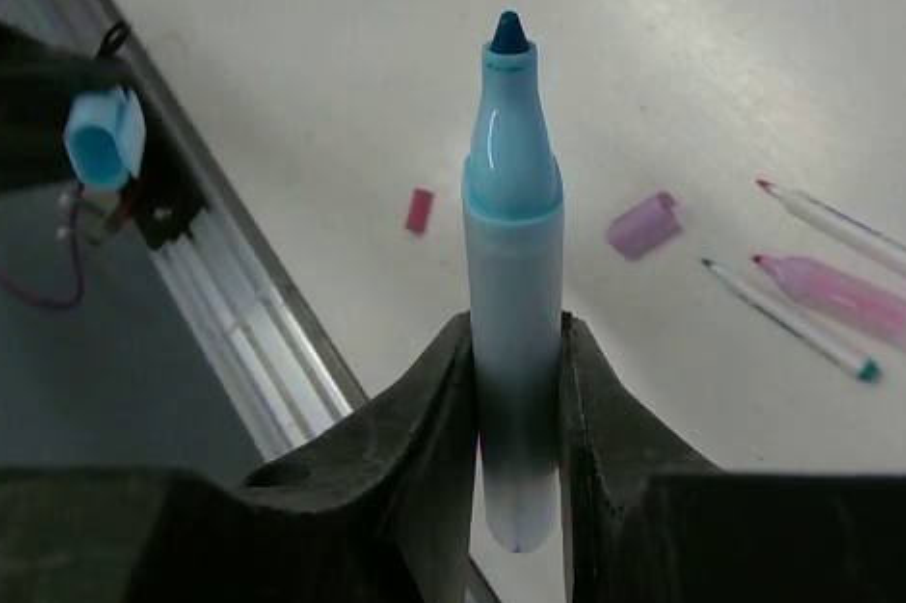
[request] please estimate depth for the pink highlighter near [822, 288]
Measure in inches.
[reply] approx. 16.1 inches
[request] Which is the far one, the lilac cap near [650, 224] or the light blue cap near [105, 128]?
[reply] the lilac cap
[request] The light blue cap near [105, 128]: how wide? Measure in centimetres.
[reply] approx. 2.7 centimetres
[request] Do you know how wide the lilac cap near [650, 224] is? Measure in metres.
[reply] approx. 0.028 metres
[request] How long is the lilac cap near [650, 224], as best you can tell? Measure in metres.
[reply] approx. 0.042 metres
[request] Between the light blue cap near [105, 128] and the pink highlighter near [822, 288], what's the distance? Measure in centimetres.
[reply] approx. 34.1 centimetres
